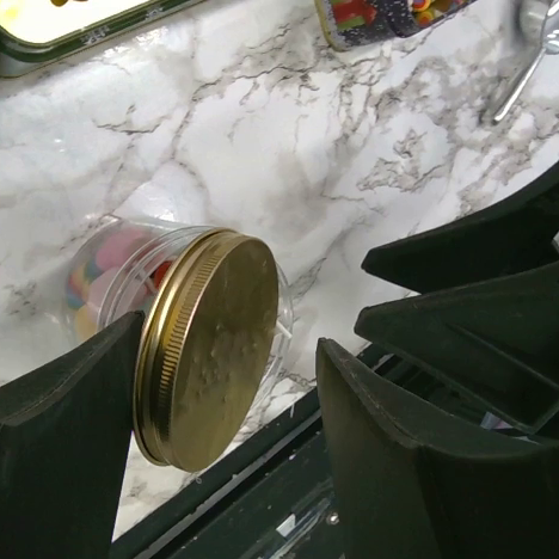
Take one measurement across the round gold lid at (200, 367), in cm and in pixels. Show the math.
Actual span ≈ 7.7 cm
Edge pixels: (177, 466), (232, 231)
Span in the image = √((232 - 177)² + (466 - 231)²) = 241 px
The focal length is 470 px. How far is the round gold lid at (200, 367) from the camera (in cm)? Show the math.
Depth = focal length · actual span / span in the image = 470 · 7.7 / 241 = 15.0 cm
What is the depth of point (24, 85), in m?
0.181
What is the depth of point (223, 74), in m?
0.229
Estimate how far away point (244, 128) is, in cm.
24.3
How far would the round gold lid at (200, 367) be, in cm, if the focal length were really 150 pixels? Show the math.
Depth = focal length · actual span / span in the image = 150 · 7.7 / 241 = 4.8 cm
